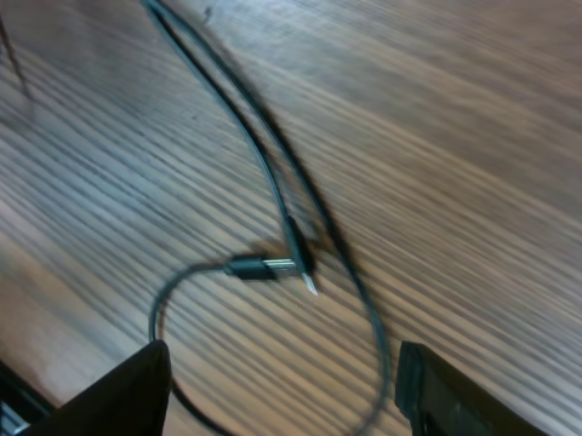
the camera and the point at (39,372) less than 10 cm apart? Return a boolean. False
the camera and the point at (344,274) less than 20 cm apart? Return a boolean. True
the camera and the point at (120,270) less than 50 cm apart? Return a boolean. True
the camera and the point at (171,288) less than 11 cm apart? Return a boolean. False
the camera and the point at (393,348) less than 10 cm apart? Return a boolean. False
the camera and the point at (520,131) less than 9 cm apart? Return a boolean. False
